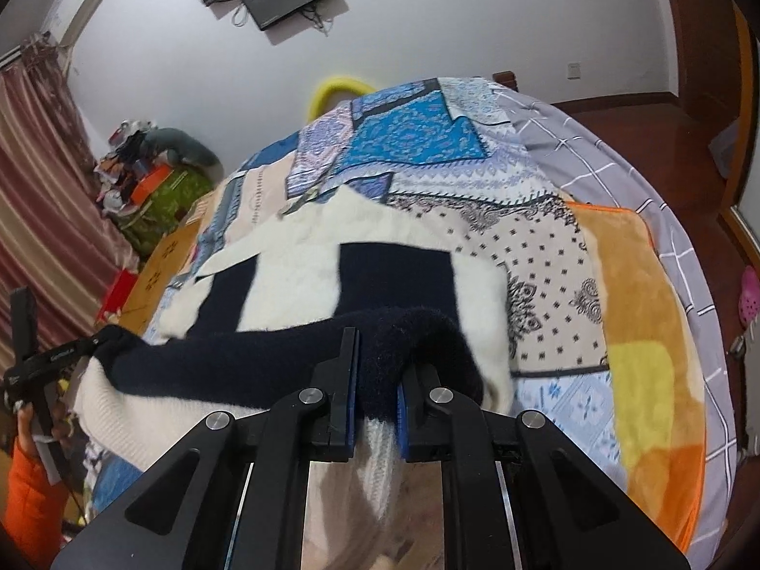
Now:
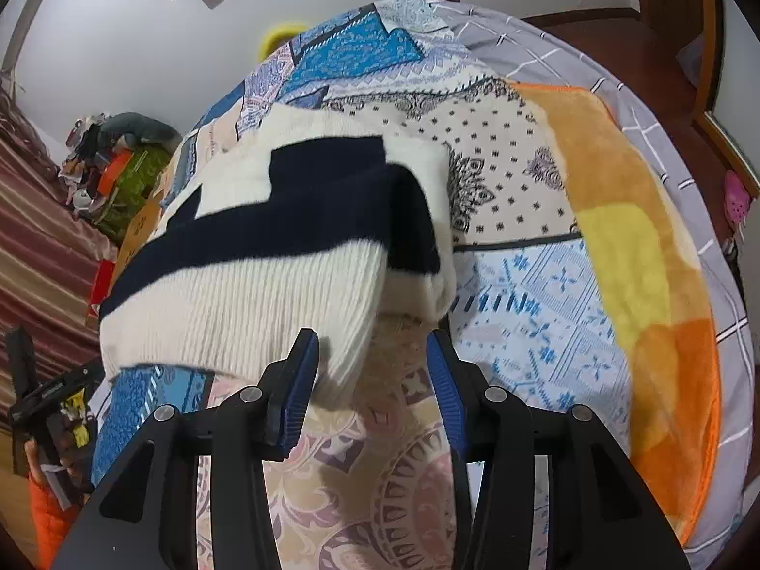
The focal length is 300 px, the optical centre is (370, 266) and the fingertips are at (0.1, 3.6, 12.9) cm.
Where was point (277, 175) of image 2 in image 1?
[346, 278]
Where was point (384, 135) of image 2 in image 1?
[451, 252]
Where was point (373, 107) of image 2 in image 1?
[440, 213]
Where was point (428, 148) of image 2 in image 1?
[492, 272]
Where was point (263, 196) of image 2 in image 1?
[331, 298]
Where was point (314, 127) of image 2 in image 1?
[382, 226]
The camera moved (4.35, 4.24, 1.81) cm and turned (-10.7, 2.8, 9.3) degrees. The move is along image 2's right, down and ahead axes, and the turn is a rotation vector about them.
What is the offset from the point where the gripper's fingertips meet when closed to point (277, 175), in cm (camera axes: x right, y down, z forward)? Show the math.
Match in image 1: (346, 278)
Lens distortion: too large to triangulate
Estimated depth ≈ 23.3 cm
Right of the camera ≈ -7.8 cm
Down from the camera ≈ -7.6 cm
From the fingertips = (right, down, depth) − fingertips = (-7.8, -7.6, 23.3) − (0.1, 3.6, 12.9) = (-7.9, -11.2, 10.4) cm
Between the fingers? no
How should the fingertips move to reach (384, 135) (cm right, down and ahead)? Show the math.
Match in image 1: (451, 252)
Lens distortion: too large to triangulate
Estimated depth ≈ 24.6 cm
Right of the camera ≈ 1.2 cm
Down from the camera ≈ -11.5 cm
From the fingertips = (right, down, depth) − fingertips = (1.2, -11.5, 24.6) − (0.1, 3.6, 12.9) = (1.1, -15.1, 11.7) cm
Between the fingers? no
